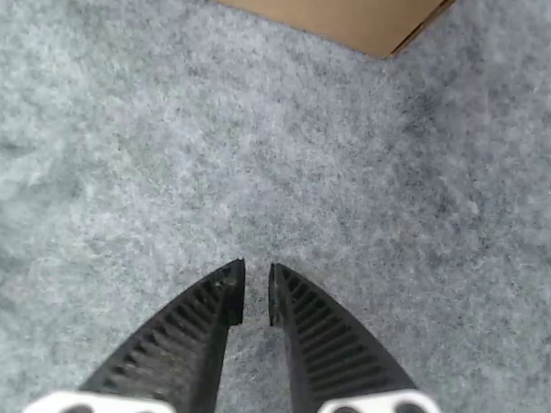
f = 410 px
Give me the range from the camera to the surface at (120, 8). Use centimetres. 15.5 centimetres
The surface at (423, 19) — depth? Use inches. 5.6 inches
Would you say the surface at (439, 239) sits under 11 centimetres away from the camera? no
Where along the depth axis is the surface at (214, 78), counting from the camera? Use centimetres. 15.9 centimetres
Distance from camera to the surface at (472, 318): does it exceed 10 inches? no
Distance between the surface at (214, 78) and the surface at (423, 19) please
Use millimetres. 78 millimetres
